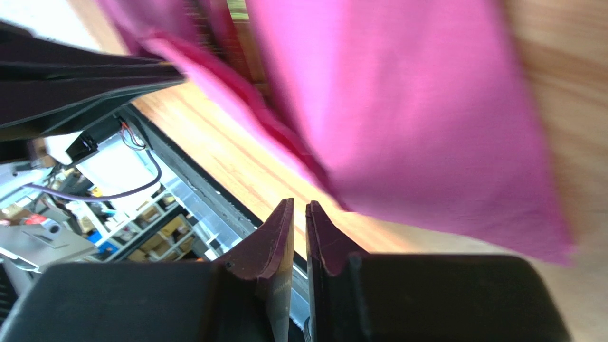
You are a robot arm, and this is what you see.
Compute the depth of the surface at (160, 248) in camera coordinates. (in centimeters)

About 400.5 cm.

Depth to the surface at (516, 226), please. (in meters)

About 0.084 m.

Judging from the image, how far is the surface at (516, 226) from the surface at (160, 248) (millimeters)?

About 4473 mm.

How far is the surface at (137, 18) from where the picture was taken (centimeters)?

About 16.9 cm.

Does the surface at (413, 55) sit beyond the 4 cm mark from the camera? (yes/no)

Yes.

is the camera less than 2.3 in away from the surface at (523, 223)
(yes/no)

No.

